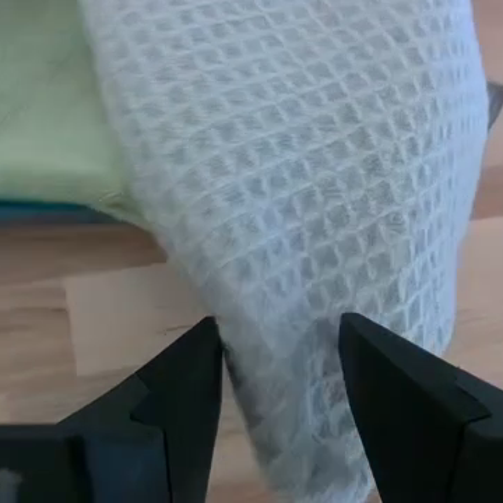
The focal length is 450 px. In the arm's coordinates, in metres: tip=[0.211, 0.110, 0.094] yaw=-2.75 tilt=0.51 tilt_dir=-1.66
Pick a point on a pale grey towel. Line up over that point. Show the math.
Pale grey towel: pixel (303, 182)
Going straight down, the gripper lands at: (279, 334)
Error right in the image ≈ 0.005 m
Error up in the image ≈ 0.037 m
Image right, in the arm's axes = (cos(yaw), sin(yaw)) = (cos(-2.75), sin(-2.75)) = (-0.924, -0.382)
Image up, in the arm's axes = (-sin(yaw), cos(yaw)) = (0.382, -0.924)
Move = error right × image right + error up × image up = 0.005 × (-0.924, -0.382) + 0.037 × (0.382, -0.924) = (0.010, -0.036) m
New position = tip + move = (0.211, 0.110) + (0.010, -0.036) = (0.221, 0.074) m
Length of the move = √(0.010² + (-0.036)²) = 0.037 m
Lined up before moving (within 0.02 m)? 0.037 ≥ 0.02, so no
